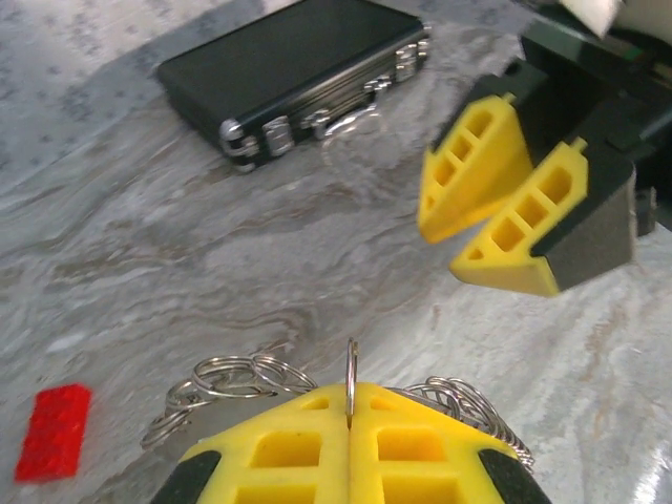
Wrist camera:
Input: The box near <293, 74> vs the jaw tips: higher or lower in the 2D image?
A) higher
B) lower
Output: A) higher
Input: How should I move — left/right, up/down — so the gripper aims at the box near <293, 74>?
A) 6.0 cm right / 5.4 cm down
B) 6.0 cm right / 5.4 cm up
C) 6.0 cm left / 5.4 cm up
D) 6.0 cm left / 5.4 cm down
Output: C) 6.0 cm left / 5.4 cm up
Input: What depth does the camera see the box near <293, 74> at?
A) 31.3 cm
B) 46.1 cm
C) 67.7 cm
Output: B) 46.1 cm
